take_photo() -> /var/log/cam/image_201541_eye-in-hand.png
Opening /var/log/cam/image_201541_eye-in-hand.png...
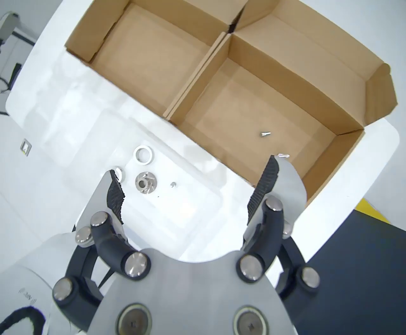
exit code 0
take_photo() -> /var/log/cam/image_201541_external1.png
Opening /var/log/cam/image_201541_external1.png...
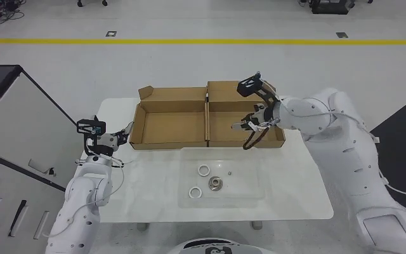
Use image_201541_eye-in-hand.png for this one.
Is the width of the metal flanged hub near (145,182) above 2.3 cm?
Yes
